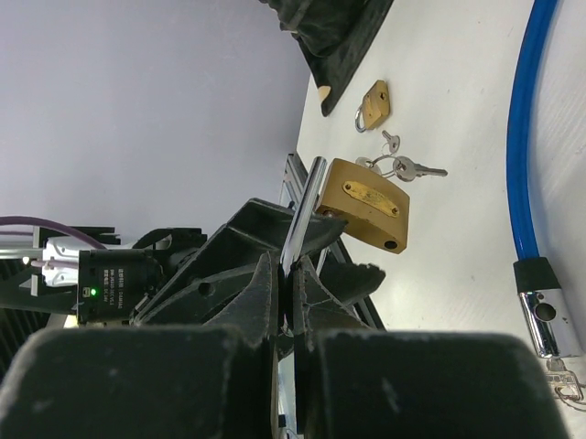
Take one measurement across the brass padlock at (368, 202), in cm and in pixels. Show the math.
Real size ≈ 4.1 cm
Endpoints: (354, 236), (381, 175)
Size in pixels = √((381 - 354)² + (236 - 175)²) = 67 px
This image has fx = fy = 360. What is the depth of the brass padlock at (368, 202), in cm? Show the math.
Depth = focal length · real size / size in pixels = 360 · 4.1 / 67 = 22.0 cm
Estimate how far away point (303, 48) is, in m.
0.614
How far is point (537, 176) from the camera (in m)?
0.243
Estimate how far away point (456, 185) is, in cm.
31.9
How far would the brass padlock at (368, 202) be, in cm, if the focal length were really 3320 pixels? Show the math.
Depth = focal length · real size / size in pixels = 3320 · 4.1 / 67 = 203.2 cm
